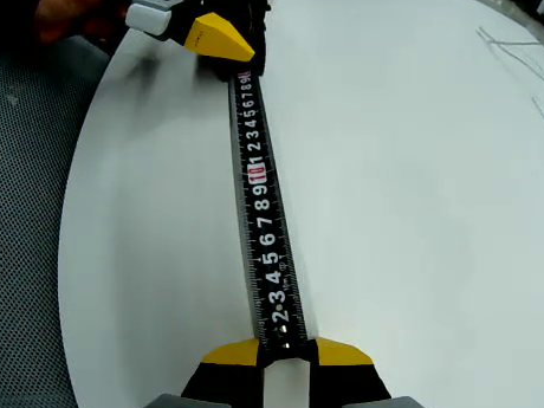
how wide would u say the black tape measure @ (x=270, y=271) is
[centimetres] 2.2 cm
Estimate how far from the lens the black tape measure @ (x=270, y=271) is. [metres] 0.114 m
